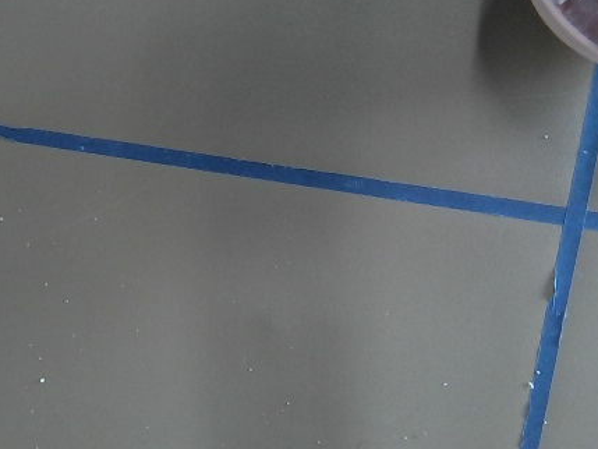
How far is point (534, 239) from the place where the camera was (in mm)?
361

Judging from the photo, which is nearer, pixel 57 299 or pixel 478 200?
pixel 478 200

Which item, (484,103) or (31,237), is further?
(31,237)

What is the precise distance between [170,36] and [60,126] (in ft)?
0.287

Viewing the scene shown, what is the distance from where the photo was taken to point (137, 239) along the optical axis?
15.27 inches

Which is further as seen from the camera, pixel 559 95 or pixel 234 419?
pixel 234 419

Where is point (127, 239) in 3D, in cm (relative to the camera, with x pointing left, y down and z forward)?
(10.5, 0.9, 38.9)

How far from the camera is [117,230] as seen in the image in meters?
0.389

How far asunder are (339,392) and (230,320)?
0.252 feet

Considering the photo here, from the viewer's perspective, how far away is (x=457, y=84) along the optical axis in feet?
1.187

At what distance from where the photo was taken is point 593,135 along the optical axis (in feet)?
1.164

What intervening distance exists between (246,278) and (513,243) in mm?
152

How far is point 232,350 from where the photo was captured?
0.384 meters

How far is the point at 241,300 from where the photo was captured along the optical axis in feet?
1.253

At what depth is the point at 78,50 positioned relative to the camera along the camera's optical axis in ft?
1.269

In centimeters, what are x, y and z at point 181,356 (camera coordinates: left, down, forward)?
(7.1, 8.0, 38.8)

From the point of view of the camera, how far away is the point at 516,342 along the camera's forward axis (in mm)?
364

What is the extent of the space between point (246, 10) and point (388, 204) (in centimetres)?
13.9

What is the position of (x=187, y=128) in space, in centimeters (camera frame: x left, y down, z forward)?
(6.6, -5.7, 38.1)

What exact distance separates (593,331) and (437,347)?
8.3 cm

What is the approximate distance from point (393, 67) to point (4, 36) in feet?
0.781
